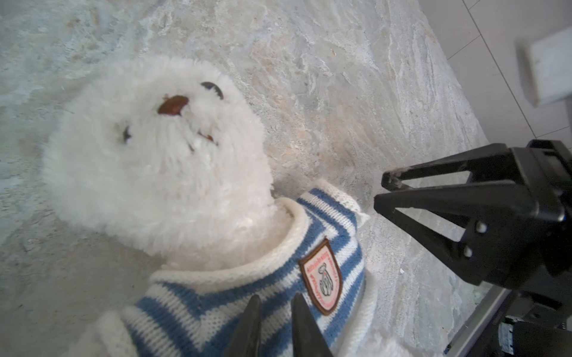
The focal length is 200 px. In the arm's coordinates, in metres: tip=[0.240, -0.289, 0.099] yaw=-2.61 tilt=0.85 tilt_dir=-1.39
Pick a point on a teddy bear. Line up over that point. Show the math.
Teddy bear: pixel (158, 174)
Where the gripper would land: (270, 303)
Offset right in the picture ≈ -0.058 m
Offset up in the picture ≈ 0.056 m
Picture right, in the arm's axes = (cos(yaw), sin(yaw)) = (cos(-2.61), sin(-2.61)) = (-0.862, -0.507)
Picture up, in the arm's axes = (-sin(yaw), cos(yaw)) = (0.507, -0.862)
Move = offset right × picture right + offset up × picture up = -0.058 × (-0.862, -0.507) + 0.056 × (0.507, -0.862) = (0.078, -0.019) m
New position = tip + move = (0.240, -0.289) + (0.078, -0.019) = (0.318, -0.308) m
Distance to move = √(0.078² + (-0.019)²) = 0.080 m
Already lined up (within 0.02 m)? 0.080 ≥ 0.02, so no
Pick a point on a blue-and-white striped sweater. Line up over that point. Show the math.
Blue-and-white striped sweater: pixel (181, 321)
Where the gripper would land: (270, 303)
Offset right in the picture ≈ -0.040 m
Offset up in the picture ≈ -0.004 m
Picture right, in the arm's axes = (cos(yaw), sin(yaw)) = (cos(-2.61), sin(-2.61)) = (-0.862, -0.507)
Picture up, in the arm's axes = (-sin(yaw), cos(yaw)) = (0.507, -0.862)
Move = offset right × picture right + offset up × picture up = -0.040 × (-0.862, -0.507) + (-0.004) × (0.507, -0.862) = (0.032, 0.024) m
New position = tip + move = (0.240, -0.289) + (0.032, 0.024) = (0.272, -0.265) m
Distance to move = √(0.032² + 0.024²) = 0.040 m
Already lined up (within 0.02 m)? 0.040 ≥ 0.02, so no
